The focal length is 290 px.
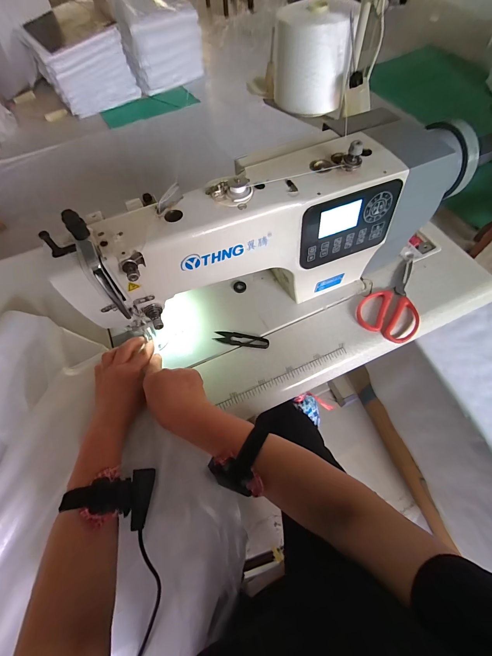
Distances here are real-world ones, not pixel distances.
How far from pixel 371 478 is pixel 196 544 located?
0.895 metres

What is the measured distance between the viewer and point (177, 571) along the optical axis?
0.418 metres

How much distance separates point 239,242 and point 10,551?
1.608ft

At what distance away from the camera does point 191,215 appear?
34.6cm

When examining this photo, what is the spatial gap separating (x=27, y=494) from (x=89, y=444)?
112 mm

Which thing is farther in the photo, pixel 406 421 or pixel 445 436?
pixel 406 421

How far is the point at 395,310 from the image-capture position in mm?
530

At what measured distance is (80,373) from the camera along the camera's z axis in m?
0.467

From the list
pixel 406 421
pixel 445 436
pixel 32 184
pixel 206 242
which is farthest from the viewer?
pixel 32 184

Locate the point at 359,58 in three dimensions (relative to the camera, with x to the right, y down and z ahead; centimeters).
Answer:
(22.8, -53.9, 58.2)

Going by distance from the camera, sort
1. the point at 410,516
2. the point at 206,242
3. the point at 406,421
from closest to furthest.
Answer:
1. the point at 206,242
2. the point at 406,421
3. the point at 410,516

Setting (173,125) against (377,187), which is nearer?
(377,187)

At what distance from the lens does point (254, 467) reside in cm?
35.7

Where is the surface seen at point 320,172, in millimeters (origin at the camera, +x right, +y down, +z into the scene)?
(96, -201, 377)

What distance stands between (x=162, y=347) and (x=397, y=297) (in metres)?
0.443

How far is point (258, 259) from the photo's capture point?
40.0 centimetres

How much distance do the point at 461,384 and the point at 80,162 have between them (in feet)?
9.140

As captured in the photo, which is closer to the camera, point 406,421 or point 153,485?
point 153,485

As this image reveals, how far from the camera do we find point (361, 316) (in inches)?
20.69

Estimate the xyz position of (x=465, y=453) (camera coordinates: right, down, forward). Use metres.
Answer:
(0.531, 0.305, 0.705)

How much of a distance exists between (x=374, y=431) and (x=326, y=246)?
96.7 centimetres

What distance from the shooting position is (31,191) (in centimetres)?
204.4

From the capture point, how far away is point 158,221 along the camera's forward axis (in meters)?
0.343
